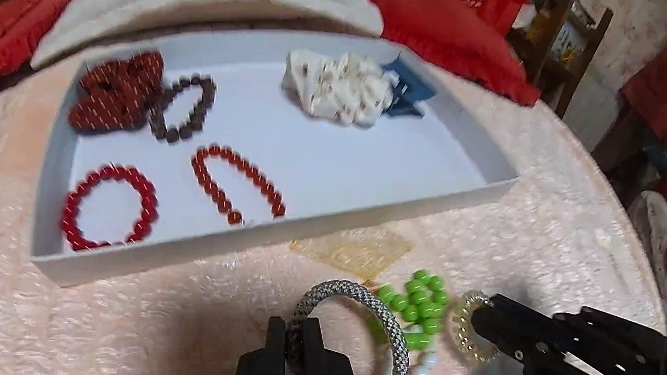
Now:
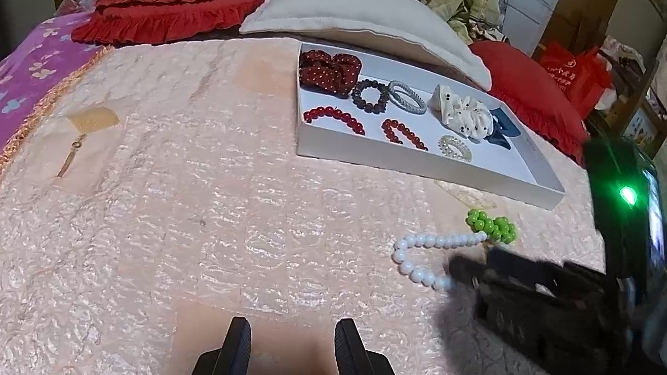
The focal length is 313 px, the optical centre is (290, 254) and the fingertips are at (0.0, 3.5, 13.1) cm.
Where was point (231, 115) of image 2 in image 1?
out of view
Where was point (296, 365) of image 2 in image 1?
out of view
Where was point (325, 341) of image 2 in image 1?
out of view
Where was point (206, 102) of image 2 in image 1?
out of view
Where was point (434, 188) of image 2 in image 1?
[291, 262]
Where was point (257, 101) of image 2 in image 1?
[21, 193]
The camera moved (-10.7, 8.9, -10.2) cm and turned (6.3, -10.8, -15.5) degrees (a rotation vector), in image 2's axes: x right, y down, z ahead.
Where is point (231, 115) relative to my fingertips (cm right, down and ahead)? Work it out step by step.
In image 1: out of view, so can't triangulate
Depth ≈ 27.5 cm
Right of the camera ≈ -5.7 cm
Down from the camera ≈ -13.4 cm
From the fingertips = (right, down, depth) - fingertips = (-5.7, -13.4, 27.5) - (0.0, 3.5, 13.1) = (-5.7, -16.9, 14.4) cm
If I closed now, would that point be between the fingertips? no
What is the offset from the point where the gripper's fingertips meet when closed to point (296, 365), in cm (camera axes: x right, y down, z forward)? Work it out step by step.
In image 1: out of view, so can't triangulate
Depth ≈ 16.4 cm
Right of the camera ≈ 0.3 cm
Down from the camera ≈ 6.0 cm
From the fingertips = (right, down, depth) - fingertips = (0.3, 6.0, 16.4) - (0.0, 3.5, 13.1) = (0.3, 2.5, 3.3) cm
If I closed now, would that point be between the fingertips? no
